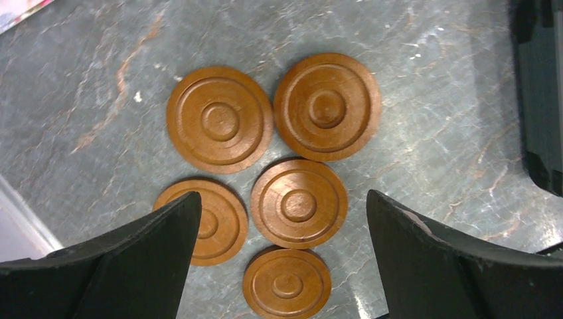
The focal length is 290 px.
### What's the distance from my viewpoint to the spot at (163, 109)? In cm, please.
Depth: 29.8 cm.

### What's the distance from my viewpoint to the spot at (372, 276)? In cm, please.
Depth: 36.0 cm.

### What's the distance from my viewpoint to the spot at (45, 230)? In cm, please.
Depth: 33.5 cm.

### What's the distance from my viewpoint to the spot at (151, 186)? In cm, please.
Depth: 32.2 cm.

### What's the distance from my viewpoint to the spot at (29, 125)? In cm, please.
Depth: 30.0 cm.

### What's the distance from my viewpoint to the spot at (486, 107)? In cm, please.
Depth: 30.2 cm.

